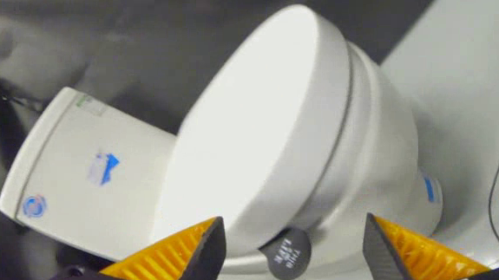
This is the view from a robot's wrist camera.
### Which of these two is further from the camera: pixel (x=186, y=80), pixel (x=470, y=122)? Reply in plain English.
It's pixel (x=186, y=80).

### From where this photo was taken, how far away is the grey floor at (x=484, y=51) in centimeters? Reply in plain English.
That's 44.2 centimeters.

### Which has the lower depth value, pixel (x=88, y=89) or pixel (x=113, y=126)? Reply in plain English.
Pretty sure it's pixel (x=113, y=126).

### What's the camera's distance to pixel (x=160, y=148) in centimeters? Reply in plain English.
Its depth is about 60.5 centimeters.

